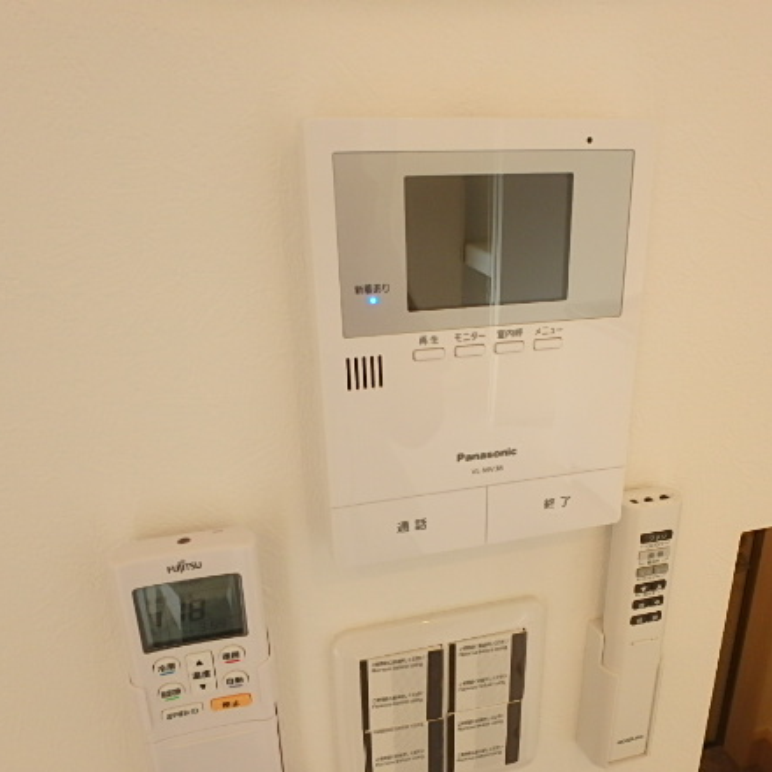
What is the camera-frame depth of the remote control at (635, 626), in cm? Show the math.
Edges: (644, 487), (609, 764)
True size across the view ~ 15.7 cm
Size in pixels = sqrt((644 - 609)**2 + (764 - 487)**2) = 279 px
Focal length ~ 680 px
Distance from the camera = focal length * true size / size in pixels = 680 * 15.7 / 279 = 38.3 cm
